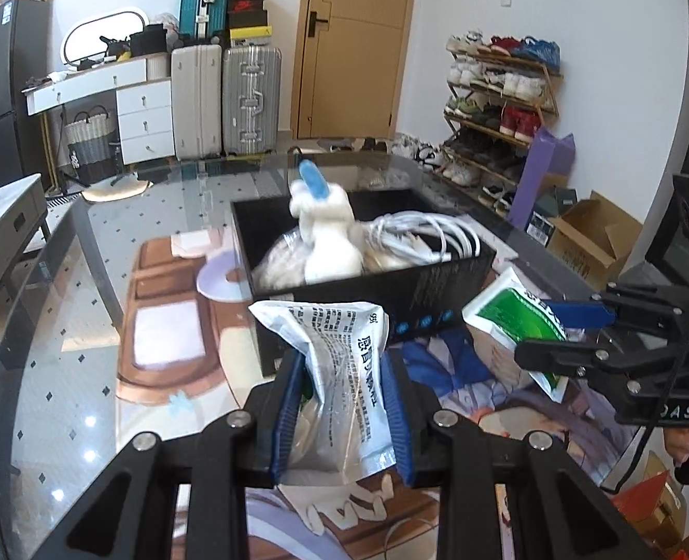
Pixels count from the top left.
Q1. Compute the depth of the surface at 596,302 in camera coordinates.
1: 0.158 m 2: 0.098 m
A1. 1

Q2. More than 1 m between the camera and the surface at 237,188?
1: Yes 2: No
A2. 2

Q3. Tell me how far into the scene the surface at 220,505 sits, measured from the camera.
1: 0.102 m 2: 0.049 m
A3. 2

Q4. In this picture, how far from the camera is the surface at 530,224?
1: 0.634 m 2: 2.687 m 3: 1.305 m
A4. 3

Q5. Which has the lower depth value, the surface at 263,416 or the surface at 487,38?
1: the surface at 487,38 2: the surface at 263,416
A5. 2

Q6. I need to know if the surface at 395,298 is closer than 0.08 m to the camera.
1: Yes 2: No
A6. 2

